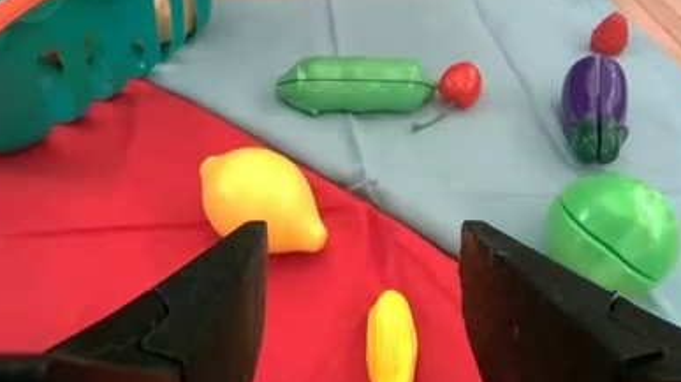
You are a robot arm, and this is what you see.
1. Does the small red fruit measure less than 13 millimetres from side to side? Yes or no?
no
2. Next: overall length of the green cucumber. (Unit: millimetres)
90
3. Between the purple eggplant located at (x=597, y=106) and the green pear located at (x=613, y=229), what's the distance? (Unit: millimetres)
102
4. Could you tell me the width of the green cucumber? (Unit: millimetres)
32
5. Which is nearer to us in this shot, the lemon or the strawberry?
lemon
6. What is the distance between the camera and the thin yellow vegetable? (Unit: millimetres)
193
